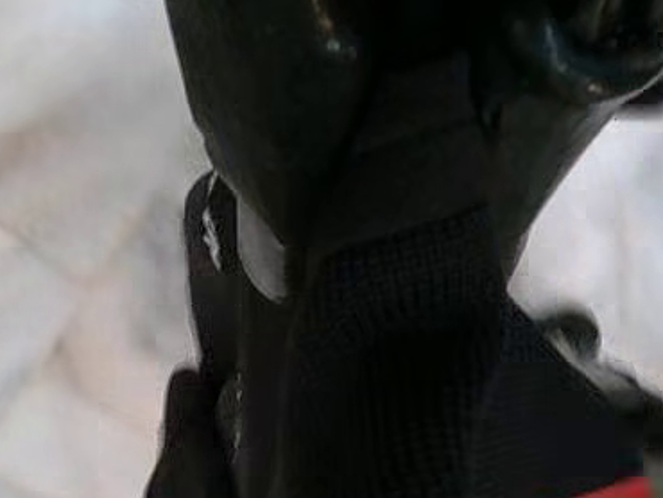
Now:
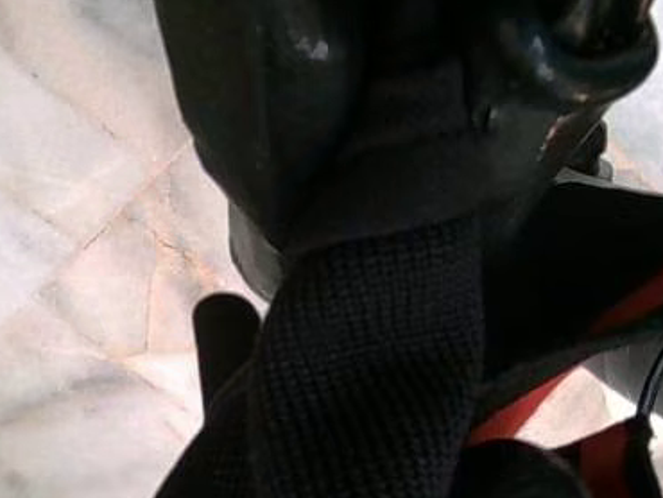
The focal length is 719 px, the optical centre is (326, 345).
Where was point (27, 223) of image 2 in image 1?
out of view
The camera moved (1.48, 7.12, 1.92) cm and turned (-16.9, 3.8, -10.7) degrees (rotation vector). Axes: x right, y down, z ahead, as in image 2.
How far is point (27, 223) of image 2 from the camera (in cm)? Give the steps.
Match in image 1: out of view, so can't triangulate
Depth by eye ≈ 88.6 cm
